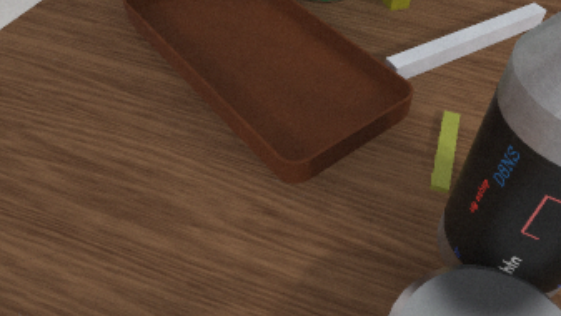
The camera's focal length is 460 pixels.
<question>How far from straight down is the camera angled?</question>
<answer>Approximately 40 deg</answer>
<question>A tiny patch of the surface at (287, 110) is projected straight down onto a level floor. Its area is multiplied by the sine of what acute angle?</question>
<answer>Approximately 90 deg</answer>
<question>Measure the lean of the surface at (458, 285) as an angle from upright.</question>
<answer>Approximately 90 deg</answer>
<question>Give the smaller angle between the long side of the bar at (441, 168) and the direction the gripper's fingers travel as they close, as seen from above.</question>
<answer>Approximately 75 deg</answer>
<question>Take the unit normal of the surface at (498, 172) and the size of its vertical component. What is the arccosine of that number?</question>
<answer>Approximately 90 deg</answer>
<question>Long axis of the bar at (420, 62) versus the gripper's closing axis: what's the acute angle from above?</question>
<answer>Approximately 34 deg</answer>
